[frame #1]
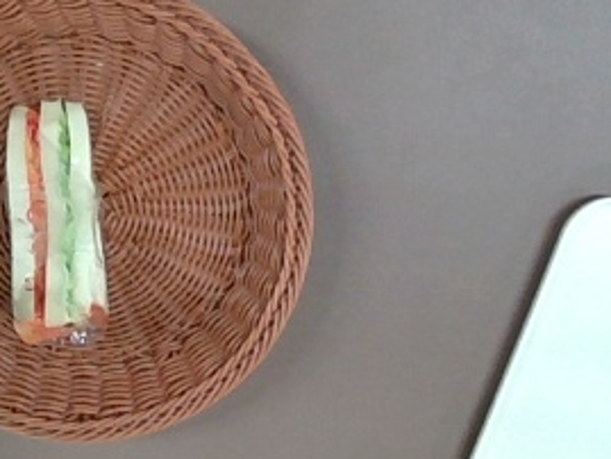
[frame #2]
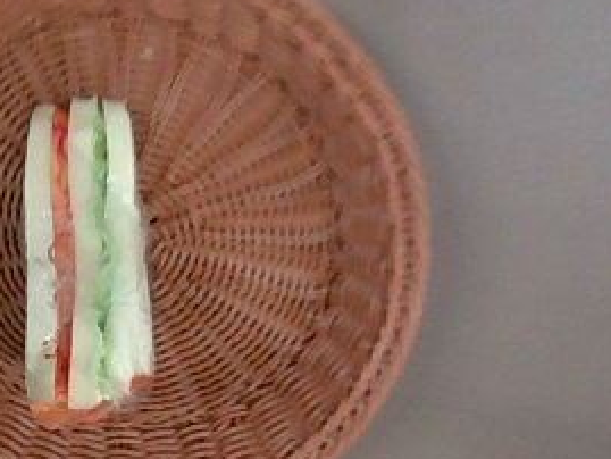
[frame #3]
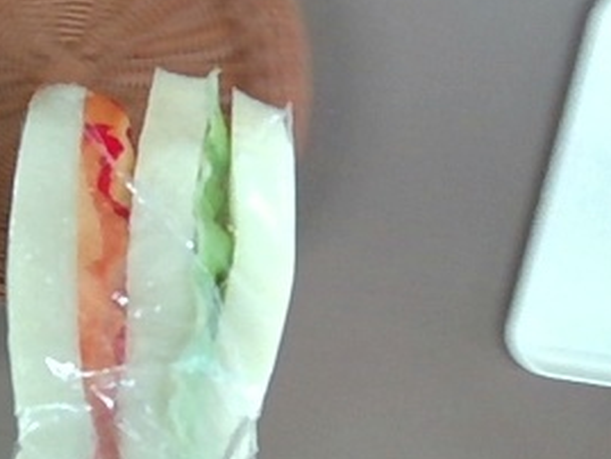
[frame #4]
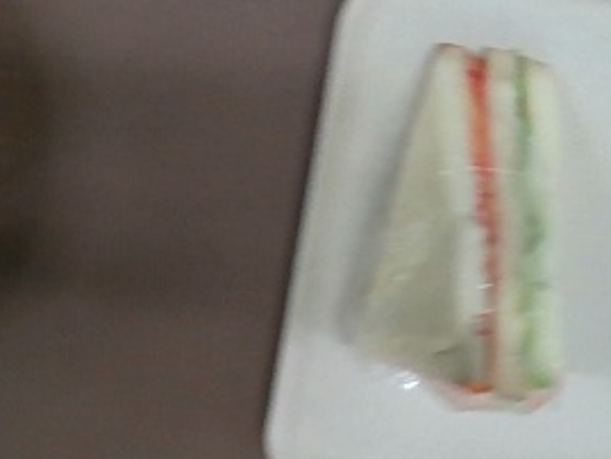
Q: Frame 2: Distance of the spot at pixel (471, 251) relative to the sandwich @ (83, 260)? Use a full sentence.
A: The segment joining the sandwich @ (83, 260) and the spot at pixel (471, 251) has a length of 20 cm.
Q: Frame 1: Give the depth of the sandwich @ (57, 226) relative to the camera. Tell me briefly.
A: The sandwich @ (57, 226) lies at roughly 49 cm from the camera.
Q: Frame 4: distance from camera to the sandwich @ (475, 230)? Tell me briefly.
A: The sandwich @ (475, 230) lies at roughly 35 cm from the camera.
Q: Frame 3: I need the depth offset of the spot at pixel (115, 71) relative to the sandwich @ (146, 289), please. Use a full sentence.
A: Depth-wise, the spot at pixel (115, 71) exceeds the sandwich @ (146, 289) by 39 cm.
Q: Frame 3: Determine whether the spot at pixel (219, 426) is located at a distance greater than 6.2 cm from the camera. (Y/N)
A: Y.
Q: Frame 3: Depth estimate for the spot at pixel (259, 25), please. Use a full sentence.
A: From where the picture was taken, the spot at pixel (259, 25) is about 51 cm away.
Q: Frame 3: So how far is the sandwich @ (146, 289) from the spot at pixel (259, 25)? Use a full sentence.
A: distance from the sandwich @ (146, 289) to the spot at pixel (259, 25) is roughly 38 cm
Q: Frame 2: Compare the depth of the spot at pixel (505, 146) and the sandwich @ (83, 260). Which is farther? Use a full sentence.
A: Given the spot at pixel (505, 146) and the sandwich @ (83, 260), the farther one from the lens is the spot at pixel (505, 146).
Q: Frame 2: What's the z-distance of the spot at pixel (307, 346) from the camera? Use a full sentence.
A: The photo places the spot at pixel (307, 346) at a depth of 46 cm.
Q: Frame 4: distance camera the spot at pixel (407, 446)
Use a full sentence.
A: The distance between the lens and the spot at pixel (407, 446) is 45 cm.
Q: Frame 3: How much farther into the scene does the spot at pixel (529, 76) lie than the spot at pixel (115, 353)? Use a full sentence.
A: Depth-wise, the spot at pixel (529, 76) exceeds the spot at pixel (115, 353) by 41 cm.
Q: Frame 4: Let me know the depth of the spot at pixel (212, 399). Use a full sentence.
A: Judging by eye, the spot at pixel (212, 399) is 45 cm from the camera.
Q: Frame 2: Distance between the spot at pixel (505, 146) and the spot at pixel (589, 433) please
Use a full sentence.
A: Measured point to point, the spot at pixel (505, 146) and the spot at pixel (589, 433) are 16 cm apart.
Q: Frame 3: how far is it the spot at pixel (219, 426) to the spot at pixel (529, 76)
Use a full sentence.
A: distance from the spot at pixel (219, 426) to the spot at pixel (529, 76) is roughly 46 cm
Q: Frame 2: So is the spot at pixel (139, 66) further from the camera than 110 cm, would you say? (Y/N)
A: N.
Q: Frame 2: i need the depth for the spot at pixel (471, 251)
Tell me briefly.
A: The spot at pixel (471, 251) sits 47 cm from the camera.
